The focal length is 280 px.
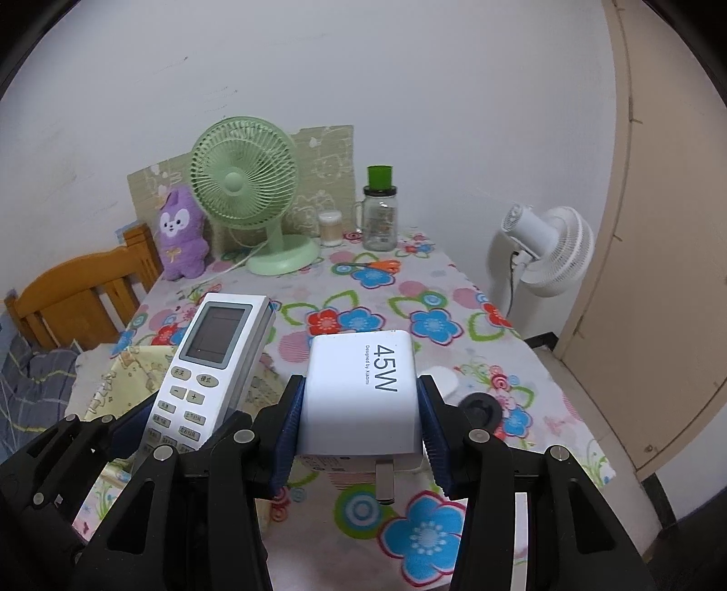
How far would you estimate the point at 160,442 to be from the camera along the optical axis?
3.82 inches

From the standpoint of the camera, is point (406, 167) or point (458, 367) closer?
point (458, 367)

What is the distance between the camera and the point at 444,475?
0.069 m

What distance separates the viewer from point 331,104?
1.705 feet

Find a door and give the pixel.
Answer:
(672, 273)

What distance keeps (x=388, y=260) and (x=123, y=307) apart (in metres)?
0.804

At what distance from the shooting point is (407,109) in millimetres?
554

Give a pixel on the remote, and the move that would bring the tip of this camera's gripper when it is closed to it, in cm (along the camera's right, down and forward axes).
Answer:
(204, 363), offset (-8.0, -1.0, -0.7)

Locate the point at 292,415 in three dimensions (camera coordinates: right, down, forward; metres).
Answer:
(-0.024, 0.037, 0.092)

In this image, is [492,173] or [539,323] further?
[539,323]

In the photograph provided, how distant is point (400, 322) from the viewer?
0.423 meters

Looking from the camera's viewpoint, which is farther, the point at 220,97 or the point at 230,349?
the point at 220,97

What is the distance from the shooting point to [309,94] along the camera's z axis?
1.620 feet

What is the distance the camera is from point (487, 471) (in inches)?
2.33

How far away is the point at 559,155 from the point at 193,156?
1.048 metres

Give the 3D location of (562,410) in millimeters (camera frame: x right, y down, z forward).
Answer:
(255, 125, 271)

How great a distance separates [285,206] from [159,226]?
1.190 feet

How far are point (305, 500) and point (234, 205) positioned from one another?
45.3 centimetres

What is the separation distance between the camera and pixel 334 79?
18.85 inches
